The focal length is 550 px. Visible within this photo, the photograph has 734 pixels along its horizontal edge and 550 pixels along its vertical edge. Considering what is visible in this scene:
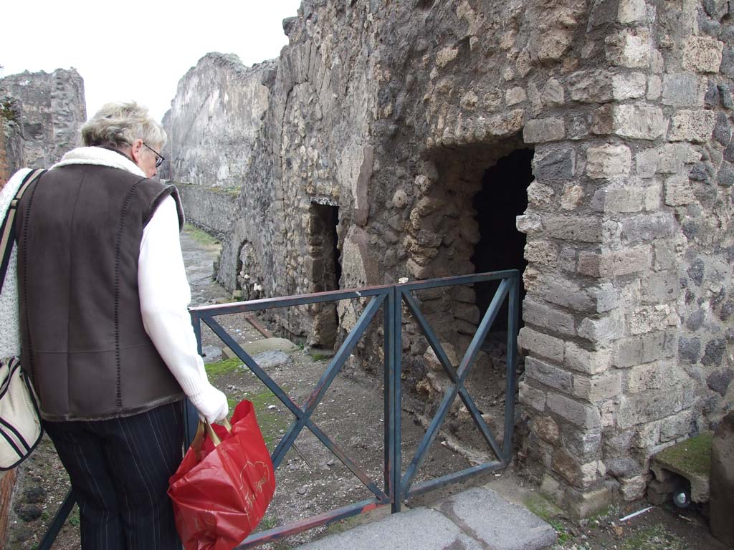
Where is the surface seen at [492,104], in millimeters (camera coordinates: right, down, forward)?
(611, -831, 2703)

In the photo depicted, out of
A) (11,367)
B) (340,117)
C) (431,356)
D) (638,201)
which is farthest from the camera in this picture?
(340,117)

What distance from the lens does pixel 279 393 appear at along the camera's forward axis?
2.00m

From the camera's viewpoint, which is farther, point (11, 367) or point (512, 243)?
point (512, 243)

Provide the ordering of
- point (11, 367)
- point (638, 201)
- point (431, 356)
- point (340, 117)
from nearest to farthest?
point (11, 367)
point (638, 201)
point (431, 356)
point (340, 117)

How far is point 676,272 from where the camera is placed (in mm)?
2465

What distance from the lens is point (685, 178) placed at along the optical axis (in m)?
2.41

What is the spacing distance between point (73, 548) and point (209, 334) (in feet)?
14.8

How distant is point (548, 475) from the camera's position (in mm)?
2506

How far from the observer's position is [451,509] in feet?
7.65

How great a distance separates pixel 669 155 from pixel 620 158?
1.08ft

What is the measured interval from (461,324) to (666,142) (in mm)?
1754

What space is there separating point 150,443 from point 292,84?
4.69 metres

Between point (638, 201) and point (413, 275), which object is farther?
point (413, 275)

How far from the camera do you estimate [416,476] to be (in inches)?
120

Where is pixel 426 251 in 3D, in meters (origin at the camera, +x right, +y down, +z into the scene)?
(0.38, -0.15, 3.60)

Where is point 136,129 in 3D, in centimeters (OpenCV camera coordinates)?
(-68, -43, 163)

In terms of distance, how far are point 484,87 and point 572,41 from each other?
1.89 ft

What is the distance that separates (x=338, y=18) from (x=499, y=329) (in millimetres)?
2845

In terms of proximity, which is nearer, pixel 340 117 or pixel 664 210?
pixel 664 210

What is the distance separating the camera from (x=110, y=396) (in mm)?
1475

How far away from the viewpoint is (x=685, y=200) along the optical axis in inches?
95.7

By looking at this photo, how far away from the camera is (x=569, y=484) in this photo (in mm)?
2410
